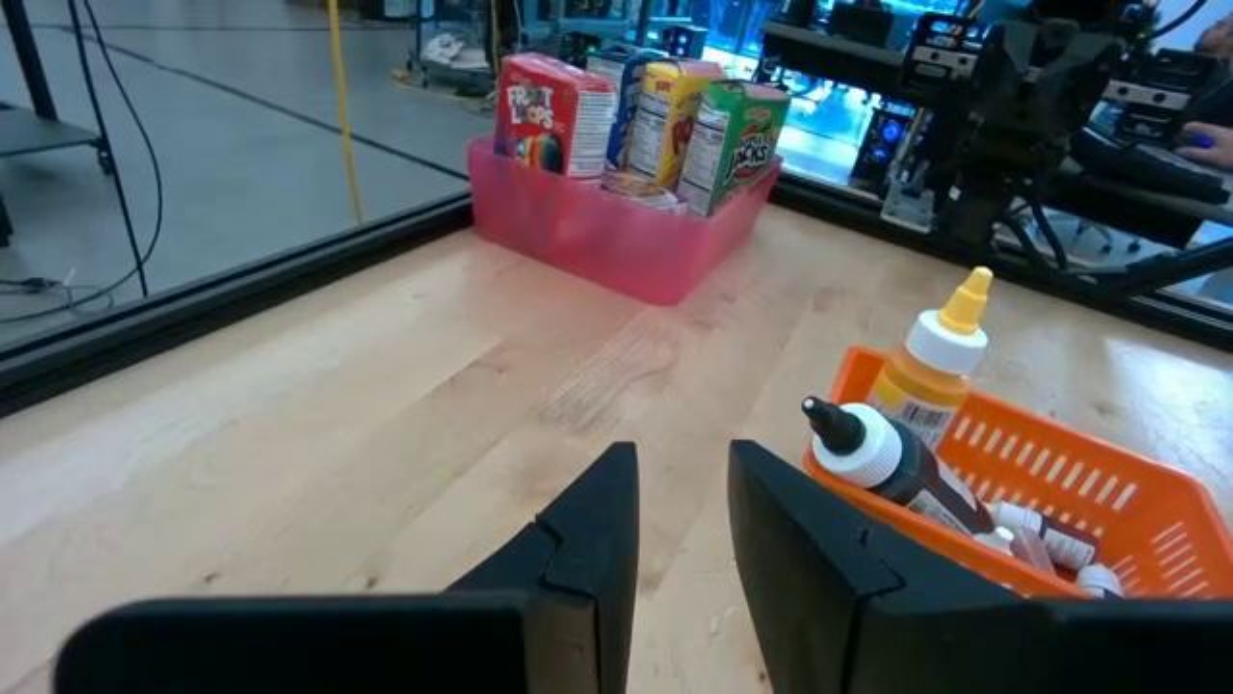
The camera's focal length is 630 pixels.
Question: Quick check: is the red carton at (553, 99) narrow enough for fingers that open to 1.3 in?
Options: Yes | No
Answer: No

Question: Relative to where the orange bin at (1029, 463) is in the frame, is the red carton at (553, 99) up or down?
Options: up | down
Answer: up

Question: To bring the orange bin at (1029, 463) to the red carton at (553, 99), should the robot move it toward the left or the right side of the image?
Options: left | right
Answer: left

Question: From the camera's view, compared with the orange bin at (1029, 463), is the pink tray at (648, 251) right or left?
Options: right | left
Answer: left

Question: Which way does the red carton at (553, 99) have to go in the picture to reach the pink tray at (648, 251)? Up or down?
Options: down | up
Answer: down

